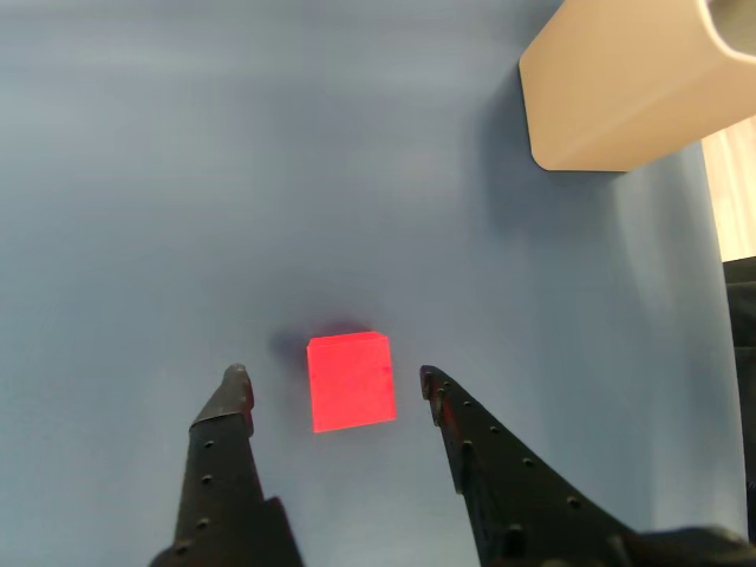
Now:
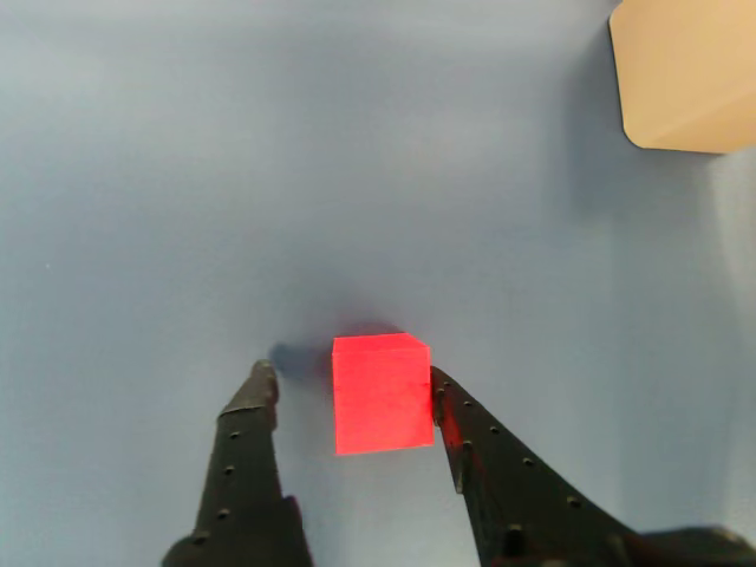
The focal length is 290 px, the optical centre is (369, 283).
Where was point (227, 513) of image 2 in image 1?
on the gripper
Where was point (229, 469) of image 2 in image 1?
on the gripper
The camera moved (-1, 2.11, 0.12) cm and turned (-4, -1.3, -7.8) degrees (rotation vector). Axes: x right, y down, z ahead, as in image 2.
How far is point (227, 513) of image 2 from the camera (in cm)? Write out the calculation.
In image 1: it moves with the camera, so can't triangulate
Depth: about 6.4 cm
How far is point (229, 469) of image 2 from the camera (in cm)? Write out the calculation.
In image 1: it moves with the camera, so can't triangulate
Depth: about 7.5 cm
